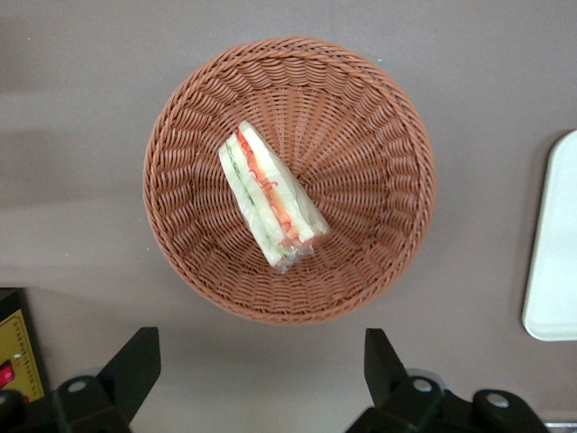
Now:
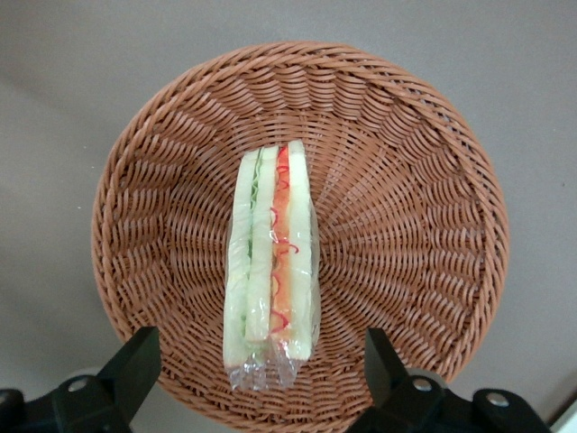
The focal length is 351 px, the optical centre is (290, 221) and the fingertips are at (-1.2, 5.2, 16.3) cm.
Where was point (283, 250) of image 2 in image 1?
[268, 188]
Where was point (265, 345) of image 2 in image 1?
[285, 242]
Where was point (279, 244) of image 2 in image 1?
[265, 187]
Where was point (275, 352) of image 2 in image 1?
[293, 242]
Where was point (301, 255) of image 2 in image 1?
[280, 184]
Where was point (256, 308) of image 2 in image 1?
[271, 227]
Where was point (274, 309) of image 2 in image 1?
[281, 222]
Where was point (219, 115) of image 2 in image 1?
[189, 138]
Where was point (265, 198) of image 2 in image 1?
[243, 167]
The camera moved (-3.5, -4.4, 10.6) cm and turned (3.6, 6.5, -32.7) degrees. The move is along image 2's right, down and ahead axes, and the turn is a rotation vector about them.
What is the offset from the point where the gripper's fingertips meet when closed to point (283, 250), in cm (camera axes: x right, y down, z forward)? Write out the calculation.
Match in image 1: (268, 188)
Lens distortion: small
Corrected for the turn = (268, 188) rotated by (-3.6, -6.5, 32.7) degrees = (245, 191)
Disparity in y = 191 - 250 = -59 px
Pixels from centre = 191 - 221 = -30 px
Depth = (focal length * move down - pixels from centre * move ahead) / disparity = (351 * (-4.4) - (-30) * 10.6) / (-59) = (-1544.4 - (-318)) / (-59) = -1226.4 / (-59) = 20.8 cm
Right of the camera = (x - centre x) * depth / focal length = (283 - 290) * 20.8 / 351 = -0.4 cm
Down from the camera = (y - centre y) * depth / focal length = (250 - 221) * 20.8 / 351 = 1.7 cm
Offset = (right, down, depth) - fingertips = (-0.4, 1.7, 20.8) - (-1.2, 5.2, 16.3) = (0.8, -3.5, 4.5) cm
Between the fingers? no
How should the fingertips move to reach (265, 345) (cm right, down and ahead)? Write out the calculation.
Match in image 1: (285, 242)
Lens distortion: small
Corrected for the turn = (285, 242) rotated by (-3.6, -6.5, 32.7) degrees = (230, 246)
Disparity in y = 246 - 345 = -99 px
Pixels from centre = 246 - 221 = 25 px
Depth = (focal length * move down - pixels from centre * move ahead) / disparity = (351 * (-4.4) - 25 * 10.6) / (-99) = (-1544.4 - 265) / (-99) = -1809.4 / (-99) = 18.3 cm
Right of the camera = (x - centre x) * depth / focal length = (265 - 290) * 18.3 / 351 = -1.3 cm
Down from the camera = (y - centre y) * depth / focal length = (345 - 221) * 18.3 / 351 = 6.5 cm
Offset = (right, down, depth) - fingertips = (-1.3, 6.5, 18.3) - (-1.2, 5.2, 16.3) = (-0.1, 1.3, 2.0) cm
Between the fingers? no
